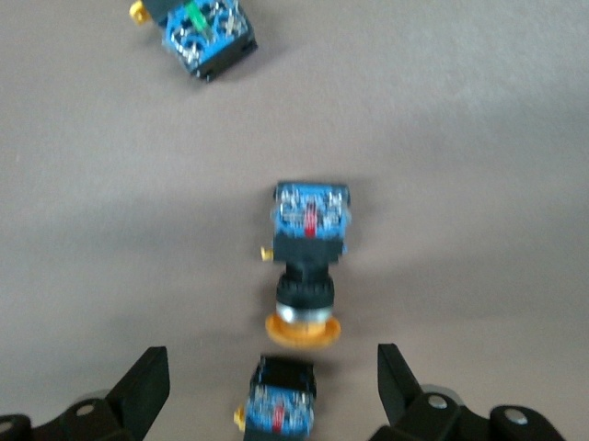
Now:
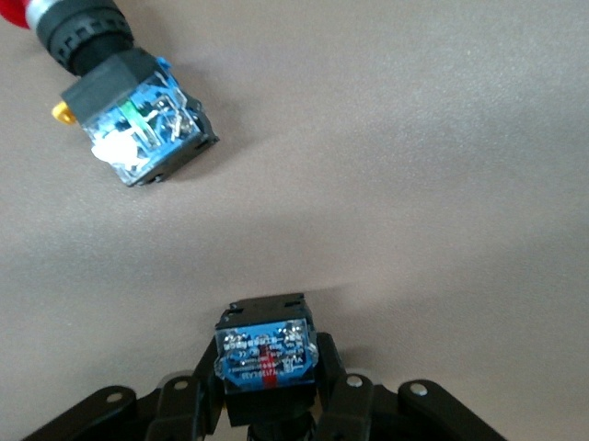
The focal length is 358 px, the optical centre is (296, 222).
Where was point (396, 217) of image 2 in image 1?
[402, 117]
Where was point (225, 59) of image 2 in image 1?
out of view
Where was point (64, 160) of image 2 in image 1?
[129, 61]
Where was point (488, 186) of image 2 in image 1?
[481, 92]
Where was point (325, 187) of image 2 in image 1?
[345, 90]
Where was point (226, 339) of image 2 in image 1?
moved
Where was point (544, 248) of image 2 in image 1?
[524, 147]
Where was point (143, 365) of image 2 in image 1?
[189, 238]
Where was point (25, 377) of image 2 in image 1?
[94, 245]
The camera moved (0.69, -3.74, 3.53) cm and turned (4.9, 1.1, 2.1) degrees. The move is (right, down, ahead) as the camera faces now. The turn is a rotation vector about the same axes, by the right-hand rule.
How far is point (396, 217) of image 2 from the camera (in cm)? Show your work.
In image 1: (402, 117)
Lens distortion: small
Without the rotation = (402, 117) rotated by (-4.9, -1.1, -2.1) degrees = (389, 146)
Disparity in y = 146 - 217 = -71 px
Pixels from centre = 146 - 222 = -76 px
Depth = (focal length × move down - pixels from centre × move ahead) / disparity = (358 × (-3.74) - (-76) × 3.53) / (-71) = (-1338.92 - (-268.28)) / (-71) = -1070.64 / (-71) = 15.1 cm
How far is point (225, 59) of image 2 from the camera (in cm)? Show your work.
In image 1: out of view, so can't triangulate
Estimated depth ≈ 14.5 cm
